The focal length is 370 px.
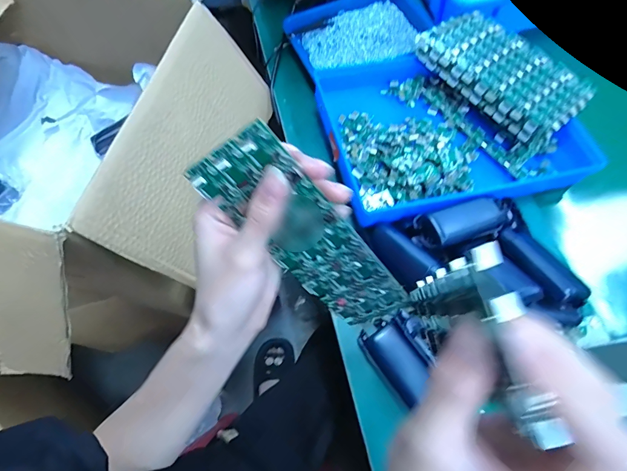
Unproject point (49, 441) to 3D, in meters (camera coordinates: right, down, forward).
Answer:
(-0.229, 0.178, 0.306)

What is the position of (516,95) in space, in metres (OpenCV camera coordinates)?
(0.254, -0.175, 0.472)

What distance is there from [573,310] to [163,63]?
53.3 cm

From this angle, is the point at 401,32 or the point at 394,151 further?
the point at 401,32

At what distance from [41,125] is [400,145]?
64.8cm

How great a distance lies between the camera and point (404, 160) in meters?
0.467

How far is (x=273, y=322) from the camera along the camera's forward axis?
3.859 feet

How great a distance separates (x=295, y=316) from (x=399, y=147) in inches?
32.02

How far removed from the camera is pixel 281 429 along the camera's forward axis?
55.0 centimetres

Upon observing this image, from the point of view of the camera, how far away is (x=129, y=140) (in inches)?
15.49

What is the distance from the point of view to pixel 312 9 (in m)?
0.614

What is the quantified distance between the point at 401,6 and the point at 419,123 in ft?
0.907

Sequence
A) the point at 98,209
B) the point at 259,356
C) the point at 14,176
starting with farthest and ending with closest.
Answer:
the point at 259,356, the point at 14,176, the point at 98,209

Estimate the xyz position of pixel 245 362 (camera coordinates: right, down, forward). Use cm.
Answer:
(-21.5, 40.1, 113.7)

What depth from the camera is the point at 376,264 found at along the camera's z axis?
0.263 meters

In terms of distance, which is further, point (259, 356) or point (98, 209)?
point (259, 356)

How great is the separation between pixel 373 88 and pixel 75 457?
55.2 centimetres

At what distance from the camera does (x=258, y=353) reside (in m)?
1.117

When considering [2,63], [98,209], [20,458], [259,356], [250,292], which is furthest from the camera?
[259,356]

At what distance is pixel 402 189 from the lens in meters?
0.457

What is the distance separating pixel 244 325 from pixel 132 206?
0.230 m

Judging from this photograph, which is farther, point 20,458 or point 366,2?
point 366,2

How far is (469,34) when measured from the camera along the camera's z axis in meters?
0.522
